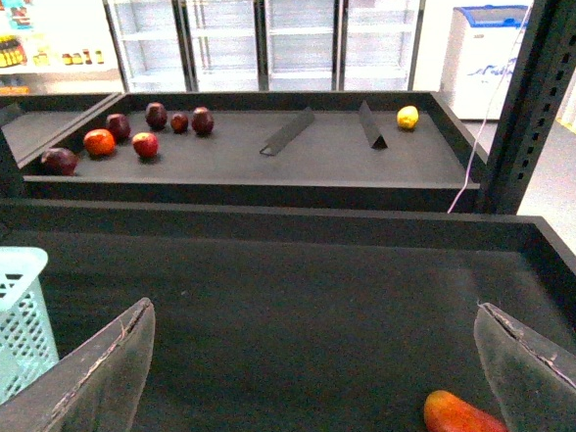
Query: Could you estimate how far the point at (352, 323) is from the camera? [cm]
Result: 61.4 centimetres.
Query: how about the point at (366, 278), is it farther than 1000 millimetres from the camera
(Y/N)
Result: N.
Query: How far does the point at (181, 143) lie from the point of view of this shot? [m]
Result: 1.254 metres.
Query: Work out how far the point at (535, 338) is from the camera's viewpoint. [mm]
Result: 83 millimetres.
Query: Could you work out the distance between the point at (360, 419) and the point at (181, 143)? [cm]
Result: 101.2 centimetres.
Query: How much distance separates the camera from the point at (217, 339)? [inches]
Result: 23.3 inches.
